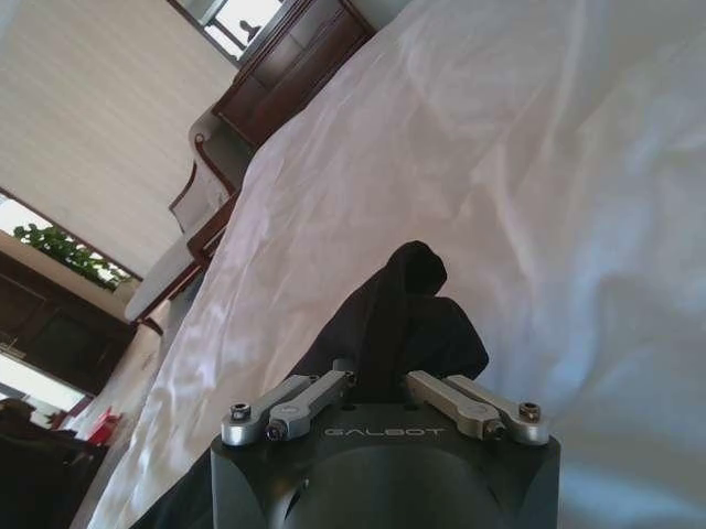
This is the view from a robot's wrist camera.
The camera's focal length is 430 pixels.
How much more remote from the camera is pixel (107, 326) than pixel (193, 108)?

1.33 metres

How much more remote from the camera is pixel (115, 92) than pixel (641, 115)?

3.09 metres

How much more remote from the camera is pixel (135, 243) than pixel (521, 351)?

3.93 metres

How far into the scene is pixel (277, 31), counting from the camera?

2.71 metres

